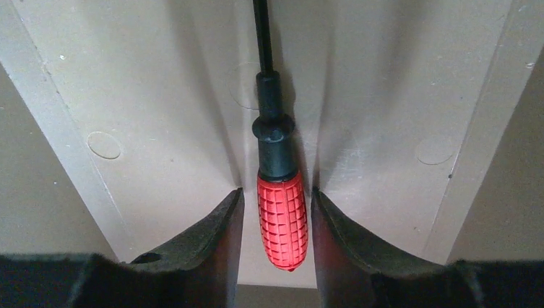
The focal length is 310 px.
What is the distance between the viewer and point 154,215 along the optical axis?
17.3cm

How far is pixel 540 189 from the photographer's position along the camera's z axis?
98 mm

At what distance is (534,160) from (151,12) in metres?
0.139

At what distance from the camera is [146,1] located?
0.350ft

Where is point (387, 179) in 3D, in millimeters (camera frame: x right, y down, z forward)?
(53, 12, 142)

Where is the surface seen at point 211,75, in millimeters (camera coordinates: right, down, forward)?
(-23, -30, 120)

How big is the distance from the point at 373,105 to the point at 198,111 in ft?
0.232

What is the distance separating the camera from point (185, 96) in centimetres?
12.7

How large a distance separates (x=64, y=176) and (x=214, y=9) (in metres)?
0.107

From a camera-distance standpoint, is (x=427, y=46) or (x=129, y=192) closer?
(x=427, y=46)

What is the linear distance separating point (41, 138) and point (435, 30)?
0.161 meters

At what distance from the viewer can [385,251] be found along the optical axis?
0.077m

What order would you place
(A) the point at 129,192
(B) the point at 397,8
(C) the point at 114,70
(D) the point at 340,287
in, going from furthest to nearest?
1. (A) the point at 129,192
2. (C) the point at 114,70
3. (B) the point at 397,8
4. (D) the point at 340,287

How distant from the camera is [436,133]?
12.5 centimetres

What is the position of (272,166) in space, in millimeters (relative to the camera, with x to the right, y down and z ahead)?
(0, 5, 126)

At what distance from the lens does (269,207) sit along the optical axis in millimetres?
136

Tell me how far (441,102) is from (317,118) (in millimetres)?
48

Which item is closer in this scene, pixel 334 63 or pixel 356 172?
pixel 334 63

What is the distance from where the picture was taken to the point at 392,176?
14.1 centimetres

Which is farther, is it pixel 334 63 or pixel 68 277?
pixel 334 63

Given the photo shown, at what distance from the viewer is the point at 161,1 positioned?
106 mm

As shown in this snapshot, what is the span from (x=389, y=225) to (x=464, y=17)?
10.2 centimetres

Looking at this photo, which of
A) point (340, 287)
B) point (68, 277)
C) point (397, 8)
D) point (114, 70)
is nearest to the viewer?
point (68, 277)
